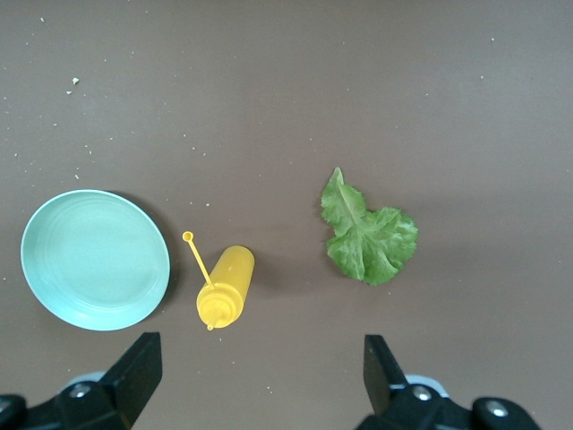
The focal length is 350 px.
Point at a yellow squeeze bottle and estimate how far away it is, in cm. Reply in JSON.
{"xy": [221, 296], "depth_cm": 33.9}
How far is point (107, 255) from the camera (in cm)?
47.9
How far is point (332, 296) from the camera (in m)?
0.50
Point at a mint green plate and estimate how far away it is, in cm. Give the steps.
Location: (94, 254)
Opposite edges: (21, 260), (168, 260)
Apparent span = 168 - 21 = 147 px
Physical span ≈ 19.4 cm
Distance from the camera = focal length · physical span / apparent span = 350 · 19.4 / 147 = 46.2 cm
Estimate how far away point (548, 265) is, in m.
0.49
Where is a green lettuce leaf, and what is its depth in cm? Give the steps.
Location: (371, 246)
Opposite edges: (322, 207), (403, 263)
Apparent span = √((403 - 322)² + (263 - 207)²) = 98 px
Physical span ≈ 13.9 cm
Distance from the camera = focal length · physical span / apparent span = 350 · 13.9 / 98 = 49.6 cm
